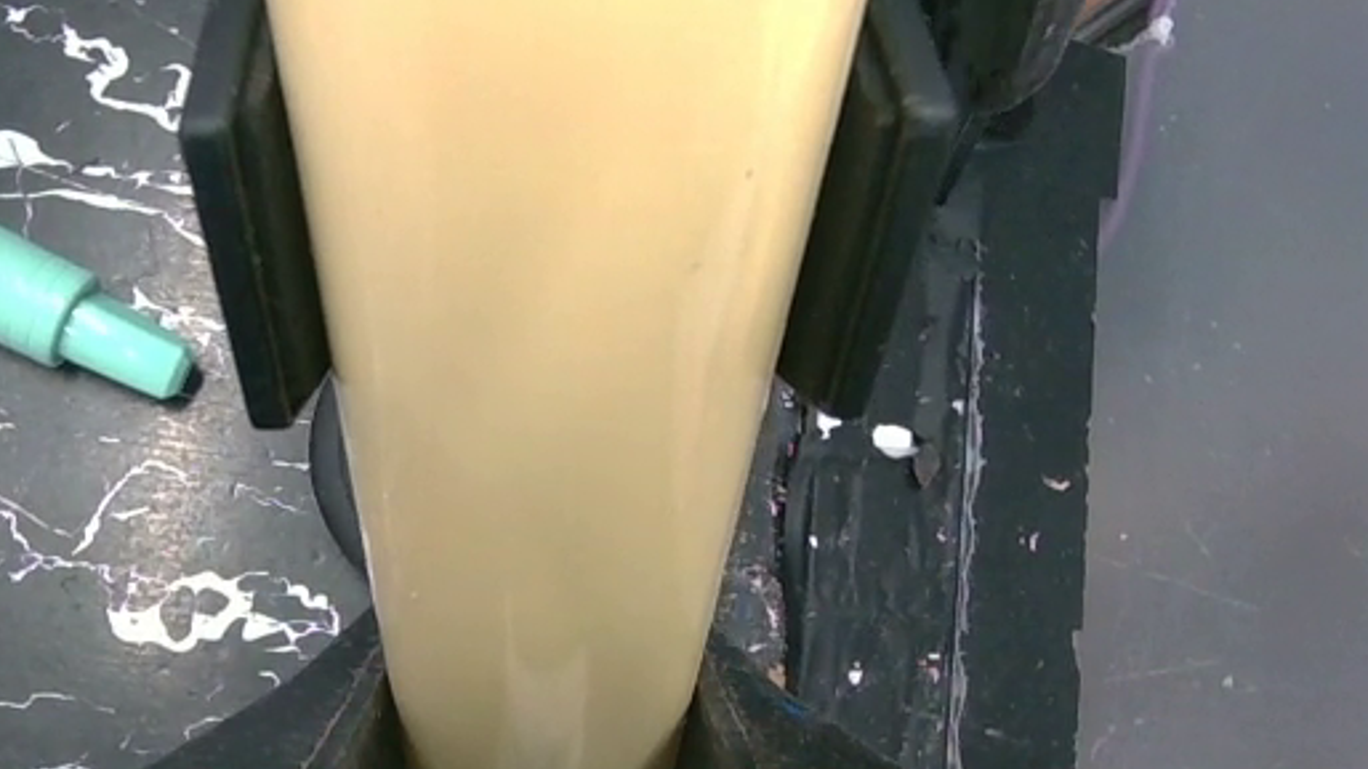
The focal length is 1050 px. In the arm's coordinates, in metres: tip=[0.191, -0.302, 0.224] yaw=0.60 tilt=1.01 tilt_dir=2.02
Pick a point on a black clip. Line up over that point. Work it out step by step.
Black clip: pixel (243, 192)
Spot straight below the gripper: (405, 617)
Offset right in the picture ≈ -0.038 m
Offset up in the picture ≈ 0.028 m
Picture right, in the arm's axes = (cos(yaw), sin(yaw)) = (cos(0.60), sin(0.60)) = (0.825, 0.565)
Picture up, in the arm's axes = (-sin(yaw), cos(yaw)) = (-0.565, 0.825)
Move = offset right × picture right + offset up × picture up = -0.038 × (0.825, 0.565) + 0.028 × (-0.565, 0.825) = (-0.047, 0.002) m
Goal = tip + move = (0.191, -0.302) + (-0.047, 0.002) = (0.144, -0.300) m
Distance to move = √((-0.047)² + 0.002²) = 0.047 m
Lined up to begin with (within 0.02 m)? 0.047 ≥ 0.02, so no
